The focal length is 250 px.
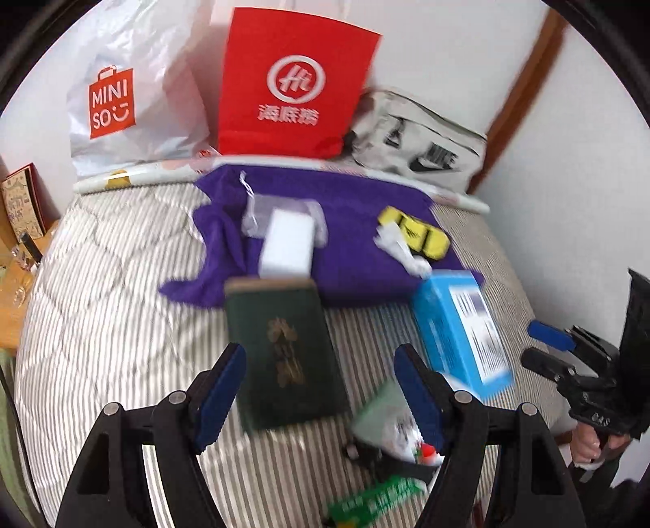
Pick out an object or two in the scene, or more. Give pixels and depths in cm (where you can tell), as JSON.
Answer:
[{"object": "purple cloth", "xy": [359, 250], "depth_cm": 32.7}, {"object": "yellow-and-black pouch", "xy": [414, 234], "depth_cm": 35.5}, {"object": "white foam block", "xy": [289, 244], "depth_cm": 25.9}, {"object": "dark green book", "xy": [284, 353], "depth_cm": 17.1}, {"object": "red paper bag", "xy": [293, 89], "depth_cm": 29.9}, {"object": "white Miniso bag", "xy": [118, 98]}]

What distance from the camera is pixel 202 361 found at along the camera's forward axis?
0.208m

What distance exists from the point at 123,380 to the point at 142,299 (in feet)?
0.296

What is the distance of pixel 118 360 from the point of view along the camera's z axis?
176mm

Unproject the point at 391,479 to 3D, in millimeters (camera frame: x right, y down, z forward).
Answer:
(65, 181, 171)

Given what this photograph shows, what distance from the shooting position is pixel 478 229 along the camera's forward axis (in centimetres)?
50.0

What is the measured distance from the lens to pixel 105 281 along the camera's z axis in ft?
0.692

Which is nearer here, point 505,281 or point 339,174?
point 339,174

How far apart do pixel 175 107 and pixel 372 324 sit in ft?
1.295

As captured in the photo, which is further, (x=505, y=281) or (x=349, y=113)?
(x=505, y=281)

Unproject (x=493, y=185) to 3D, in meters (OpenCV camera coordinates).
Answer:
(0.537, -0.303, 0.597)

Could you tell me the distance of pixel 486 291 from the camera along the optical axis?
1.253ft

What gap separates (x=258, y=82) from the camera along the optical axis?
277 mm

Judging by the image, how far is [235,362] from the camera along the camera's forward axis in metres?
0.099

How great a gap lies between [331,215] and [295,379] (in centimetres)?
25.3

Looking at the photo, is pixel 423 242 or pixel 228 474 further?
pixel 423 242

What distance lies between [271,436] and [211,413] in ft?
0.486

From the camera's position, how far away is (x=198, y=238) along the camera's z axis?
279mm
